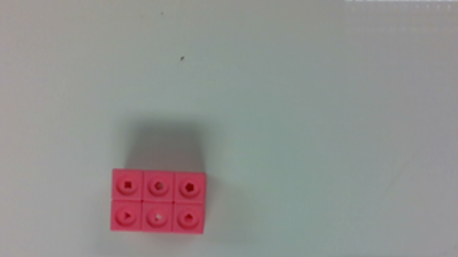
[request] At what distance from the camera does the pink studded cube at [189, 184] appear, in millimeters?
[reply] 308 mm from the camera.
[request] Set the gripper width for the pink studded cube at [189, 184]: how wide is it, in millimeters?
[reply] That'd be about 19 mm.
